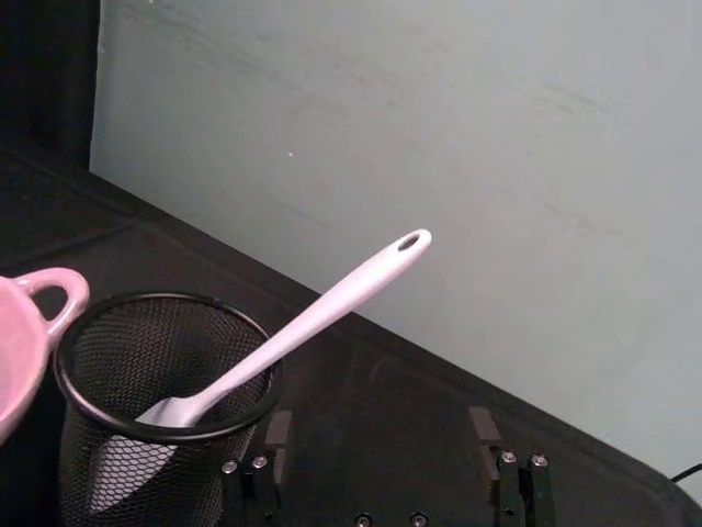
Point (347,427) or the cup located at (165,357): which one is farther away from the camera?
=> Point (347,427)
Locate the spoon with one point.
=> (317,306)
